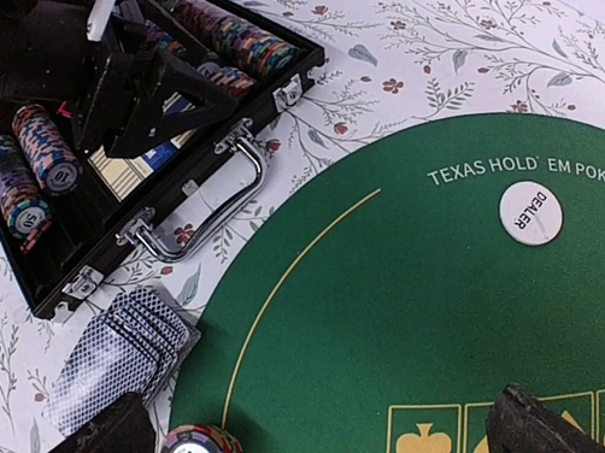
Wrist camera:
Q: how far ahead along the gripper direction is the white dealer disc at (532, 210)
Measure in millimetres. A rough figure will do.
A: About 170 mm
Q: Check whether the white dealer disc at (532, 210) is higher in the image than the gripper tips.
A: Yes
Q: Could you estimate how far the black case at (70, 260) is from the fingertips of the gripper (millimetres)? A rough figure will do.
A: About 225 mm
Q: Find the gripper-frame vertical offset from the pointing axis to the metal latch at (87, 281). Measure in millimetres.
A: Down: 67 mm
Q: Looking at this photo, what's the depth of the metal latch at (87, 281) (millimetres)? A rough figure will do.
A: About 253 mm
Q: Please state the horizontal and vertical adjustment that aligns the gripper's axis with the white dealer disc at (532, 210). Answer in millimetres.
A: Right: 150 mm, then down: 24 mm
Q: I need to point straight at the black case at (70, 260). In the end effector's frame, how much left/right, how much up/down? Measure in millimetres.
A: Left: 166 mm, then down: 49 mm
